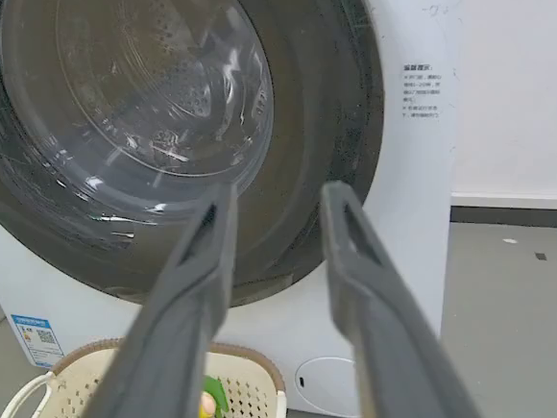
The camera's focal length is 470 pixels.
Question: Say the depth of pixel (x=236, y=121).
Answer: ~475 millimetres

Question: Say the depth of pixel (x=487, y=252).
Answer: ~920 millimetres

Question: Say the depth of pixel (x=121, y=8).
Answer: ~439 millimetres

Question: Say the depth of pixel (x=298, y=367).
Answer: ~592 millimetres

Question: Say the depth of pixel (x=394, y=198).
Answer: ~439 millimetres

Question: Say the depth of pixel (x=78, y=121).
Answer: ~531 millimetres

Question: Estimate how far pixel (x=236, y=121) lies from pixel (x=121, y=8) in the physical scene.
Answer: ~156 millimetres

